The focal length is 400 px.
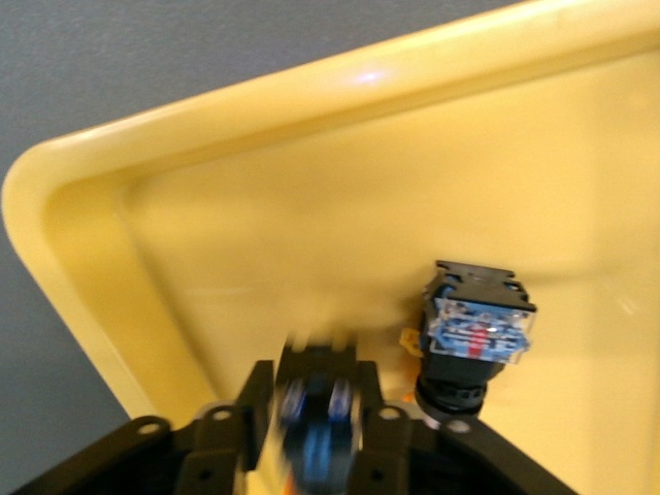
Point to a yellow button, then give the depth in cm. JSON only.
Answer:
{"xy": [309, 423], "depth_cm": 12.8}

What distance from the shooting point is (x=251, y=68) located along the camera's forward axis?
142 millimetres

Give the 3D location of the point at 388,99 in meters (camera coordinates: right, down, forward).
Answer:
(0.016, -0.045, 0.119)

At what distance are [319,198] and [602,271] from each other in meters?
0.120

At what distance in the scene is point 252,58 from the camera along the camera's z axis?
0.141 meters

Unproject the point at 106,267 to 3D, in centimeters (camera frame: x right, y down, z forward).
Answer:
(-9.3, 0.8, 16.3)

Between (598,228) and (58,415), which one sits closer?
(598,228)

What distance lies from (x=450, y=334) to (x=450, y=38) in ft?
0.311

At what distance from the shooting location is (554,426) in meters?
0.205

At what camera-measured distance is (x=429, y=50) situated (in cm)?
11.0

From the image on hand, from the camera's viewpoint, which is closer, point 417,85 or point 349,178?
point 417,85

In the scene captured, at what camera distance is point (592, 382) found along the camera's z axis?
0.621 feet

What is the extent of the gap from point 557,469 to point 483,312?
0.150 m

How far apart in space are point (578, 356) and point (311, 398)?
0.132m

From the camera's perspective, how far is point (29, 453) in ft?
0.872

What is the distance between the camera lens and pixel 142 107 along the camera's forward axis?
0.153 meters

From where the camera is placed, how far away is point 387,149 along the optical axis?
148 millimetres

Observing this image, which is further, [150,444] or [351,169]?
[351,169]
